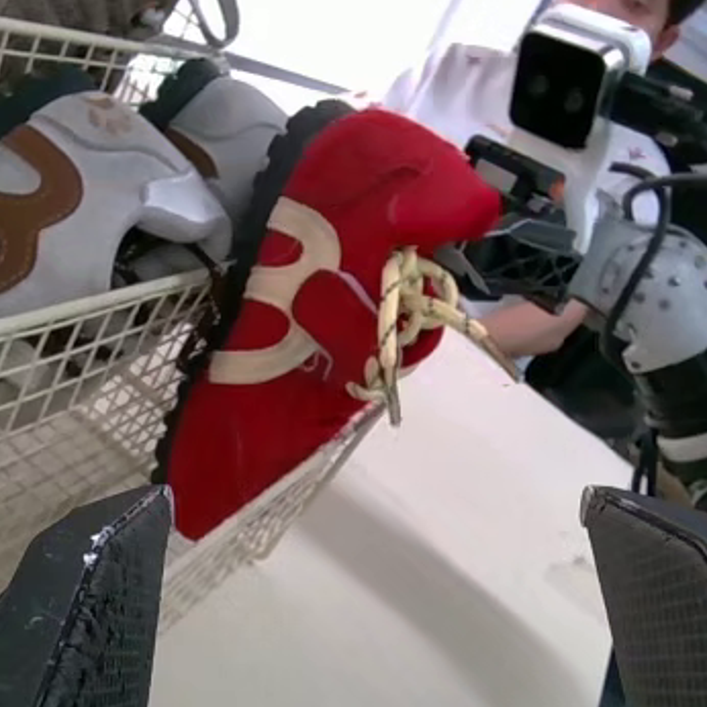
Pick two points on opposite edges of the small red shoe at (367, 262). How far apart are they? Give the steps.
Real span ≈ 12.4 cm
Edges: (282, 478), (422, 126)
Span in pixels = √((422 - 282)² + (478 - 126)²) = 379 px
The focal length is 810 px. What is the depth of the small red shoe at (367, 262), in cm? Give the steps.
Depth = focal length × real span / span in pixels = 810 × 12.4 / 379 = 26.5 cm
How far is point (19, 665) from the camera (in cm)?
6.3
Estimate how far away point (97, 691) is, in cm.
7.1
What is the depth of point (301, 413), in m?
0.273
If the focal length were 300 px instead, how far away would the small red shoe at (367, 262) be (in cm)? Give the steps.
Depth = focal length × real span / span in pixels = 300 × 12.4 / 379 = 9.8 cm
